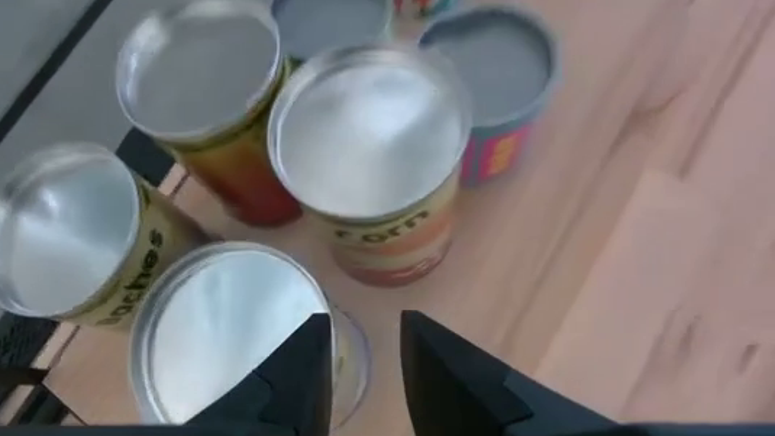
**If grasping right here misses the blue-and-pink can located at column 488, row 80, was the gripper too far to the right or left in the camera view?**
left

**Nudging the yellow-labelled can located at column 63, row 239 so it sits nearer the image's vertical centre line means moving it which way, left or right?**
right

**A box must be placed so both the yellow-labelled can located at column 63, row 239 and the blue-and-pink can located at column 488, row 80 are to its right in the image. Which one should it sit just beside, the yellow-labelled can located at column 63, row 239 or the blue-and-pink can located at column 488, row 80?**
the yellow-labelled can

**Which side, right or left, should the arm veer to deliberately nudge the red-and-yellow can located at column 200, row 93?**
left

